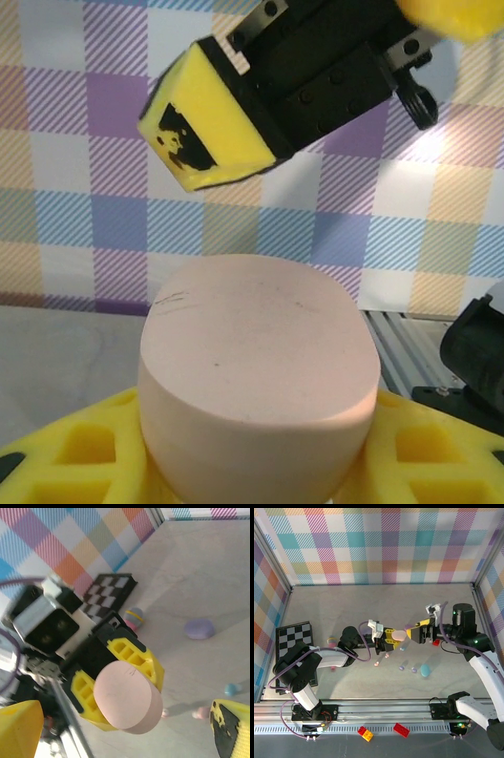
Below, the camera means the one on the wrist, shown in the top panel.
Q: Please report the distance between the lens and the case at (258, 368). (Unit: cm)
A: 5.8 cm.
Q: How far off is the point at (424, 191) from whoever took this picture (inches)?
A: 25.1 in.
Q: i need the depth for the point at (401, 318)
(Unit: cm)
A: 67.4 cm.
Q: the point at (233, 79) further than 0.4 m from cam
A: No.
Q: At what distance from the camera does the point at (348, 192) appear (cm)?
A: 63.8 cm.
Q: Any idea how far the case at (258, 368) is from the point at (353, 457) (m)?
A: 0.020 m.
